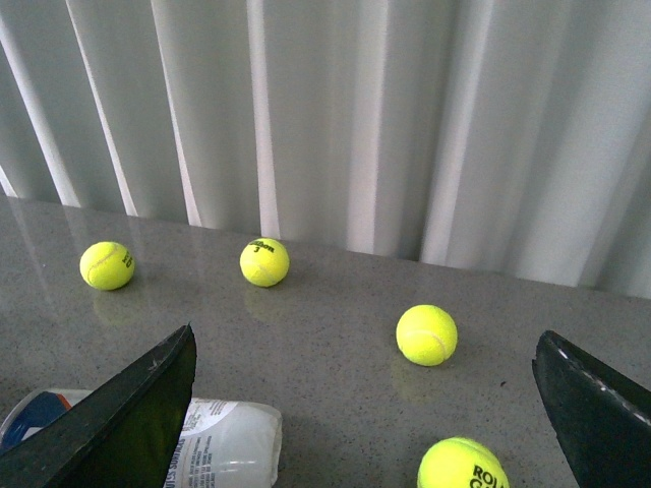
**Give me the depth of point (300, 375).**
~44.7 cm

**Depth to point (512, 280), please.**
~62.2 cm

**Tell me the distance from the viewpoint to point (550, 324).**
~53.2 cm

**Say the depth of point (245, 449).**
~30.0 cm

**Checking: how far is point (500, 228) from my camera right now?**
~64.0 cm

